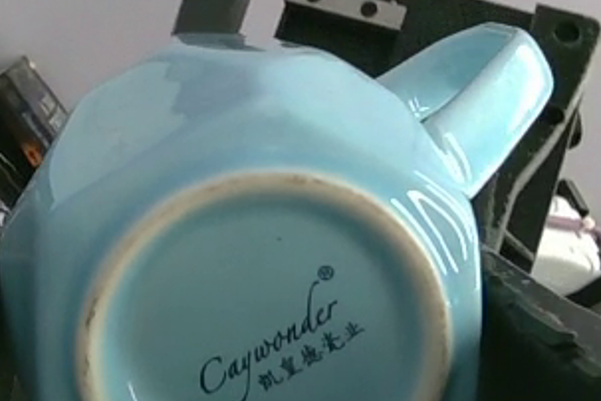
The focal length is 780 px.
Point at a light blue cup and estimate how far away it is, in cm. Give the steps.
Position in the image: (239, 255)
Edge pixels: (18, 207), (481, 318)
Apparent span = sqrt((481 - 18)^2 + (318 - 207)^2) = 476 px
Real span: about 6.3 cm
Depth = focal length * real span / apparent span = 780 * 6.3 / 476 = 10.3 cm
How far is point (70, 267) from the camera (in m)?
0.093
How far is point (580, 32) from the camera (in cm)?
23.4
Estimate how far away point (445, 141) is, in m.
0.121
